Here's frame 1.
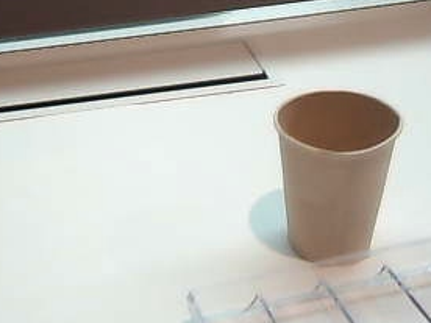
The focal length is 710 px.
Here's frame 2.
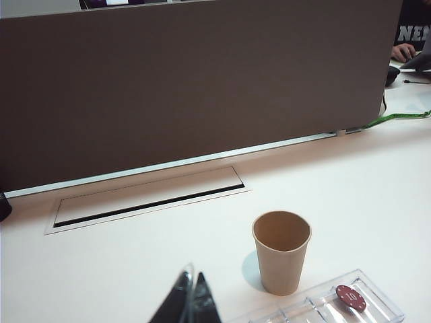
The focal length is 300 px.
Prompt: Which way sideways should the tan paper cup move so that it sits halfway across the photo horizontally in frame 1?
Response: left

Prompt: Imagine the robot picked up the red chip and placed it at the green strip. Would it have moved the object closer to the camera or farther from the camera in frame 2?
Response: farther

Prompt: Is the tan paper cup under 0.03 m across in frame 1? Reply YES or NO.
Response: NO

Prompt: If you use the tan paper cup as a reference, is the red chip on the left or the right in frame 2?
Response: right

